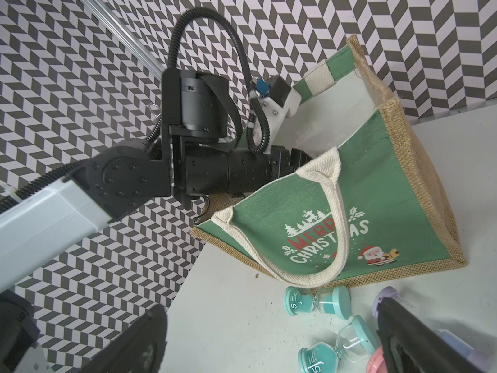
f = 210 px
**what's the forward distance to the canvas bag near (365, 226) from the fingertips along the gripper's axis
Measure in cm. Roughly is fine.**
Something like 14 cm.

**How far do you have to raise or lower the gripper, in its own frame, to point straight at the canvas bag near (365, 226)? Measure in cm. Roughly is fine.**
You'd move 5 cm down.

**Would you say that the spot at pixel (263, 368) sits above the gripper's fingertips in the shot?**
No.

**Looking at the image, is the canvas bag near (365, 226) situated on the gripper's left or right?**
Looks like right.

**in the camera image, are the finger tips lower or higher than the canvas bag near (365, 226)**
The finger tips are lower in the camera image.

